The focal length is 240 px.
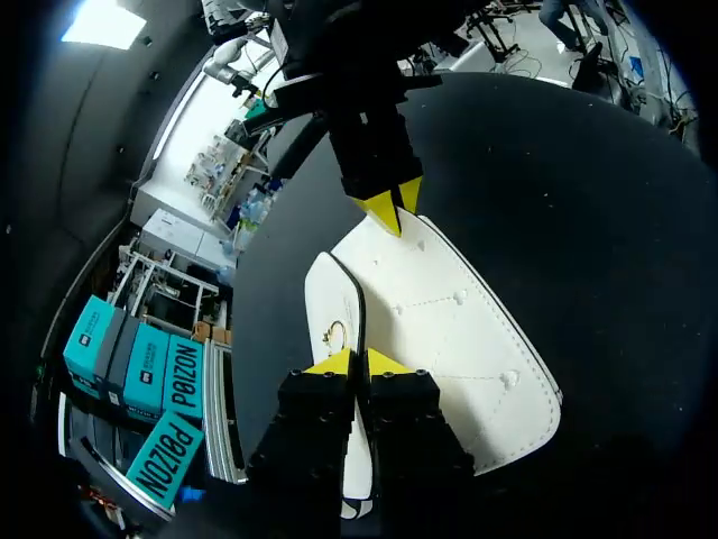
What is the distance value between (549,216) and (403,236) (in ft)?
0.38

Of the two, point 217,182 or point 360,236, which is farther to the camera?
point 217,182

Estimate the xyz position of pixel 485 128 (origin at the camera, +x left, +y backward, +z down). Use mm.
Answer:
(-134, -194, -147)

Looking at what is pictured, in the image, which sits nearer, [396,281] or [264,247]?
[396,281]

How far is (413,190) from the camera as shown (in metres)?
0.16

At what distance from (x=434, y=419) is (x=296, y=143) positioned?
3.323 feet

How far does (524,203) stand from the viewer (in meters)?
0.15

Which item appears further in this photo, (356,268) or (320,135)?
(320,135)

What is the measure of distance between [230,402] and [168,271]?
3.21m

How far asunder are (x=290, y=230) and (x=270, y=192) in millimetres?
3987

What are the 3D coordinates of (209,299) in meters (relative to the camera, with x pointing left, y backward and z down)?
(2.492, -3.389, 0.527)

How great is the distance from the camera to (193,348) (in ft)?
2.52

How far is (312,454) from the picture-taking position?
0.05 metres

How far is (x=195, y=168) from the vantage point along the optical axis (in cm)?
364.3

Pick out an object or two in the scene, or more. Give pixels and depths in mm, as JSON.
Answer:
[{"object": "bag", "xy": [449, 326], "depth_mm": 116}]

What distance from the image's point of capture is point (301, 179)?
54.2cm

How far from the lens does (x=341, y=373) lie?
0.299ft

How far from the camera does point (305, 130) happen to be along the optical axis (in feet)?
2.74
